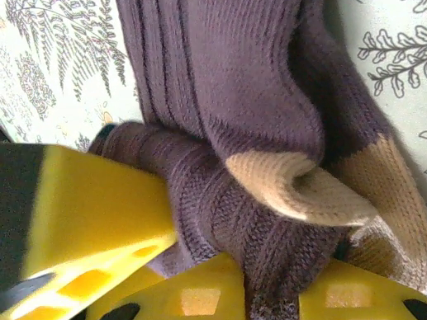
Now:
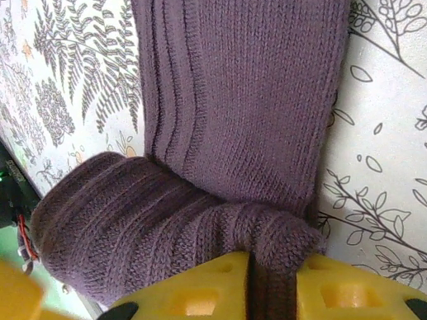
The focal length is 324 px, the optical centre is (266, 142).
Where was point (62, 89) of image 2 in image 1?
[39, 61]
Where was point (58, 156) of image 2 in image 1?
[46, 130]
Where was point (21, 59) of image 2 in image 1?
out of view
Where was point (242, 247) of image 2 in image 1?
moved
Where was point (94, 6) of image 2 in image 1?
out of view
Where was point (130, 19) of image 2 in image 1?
out of view
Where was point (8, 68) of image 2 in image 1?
out of view
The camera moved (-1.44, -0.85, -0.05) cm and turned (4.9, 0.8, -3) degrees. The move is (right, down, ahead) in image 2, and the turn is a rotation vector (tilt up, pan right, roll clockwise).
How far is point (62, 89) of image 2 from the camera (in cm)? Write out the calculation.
Match in image 1: (39, 61)
Lens distortion: small
With the camera's turn undone = (39, 61) rotated by (-4.9, -0.8, 3) degrees = (40, 78)
Parallax in x = 40 − 62 = -22 px
Pixels from centre = 40 − 266 = -226 px
Depth = (focal length × move right − pixels from centre × move ahead) ÷ parallax = (324 × (-1.44) − (-226) × (-0.05)) ÷ (-22) = (-466.56 − 11.3) ÷ (-22) = -477.86 ÷ (-22) = 21.7 cm
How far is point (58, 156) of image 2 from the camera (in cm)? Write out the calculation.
Match in image 1: (46, 130)
Lens distortion: small
With the camera's turn undone = (46, 130) rotated by (-4.9, -0.8, 3) degrees = (40, 146)
Parallax in x = 40 − 58 = -18 px
Pixels from centre = 40 − 266 = -226 px
Depth = (focal length × move right − pixels from centre × move ahead) ÷ parallax = (324 × (-1.44) − (-226) × (-0.05)) ÷ (-18) = (-466.56 − 11.3) ÷ (-18) = -477.86 ÷ (-18) = 26.5 cm
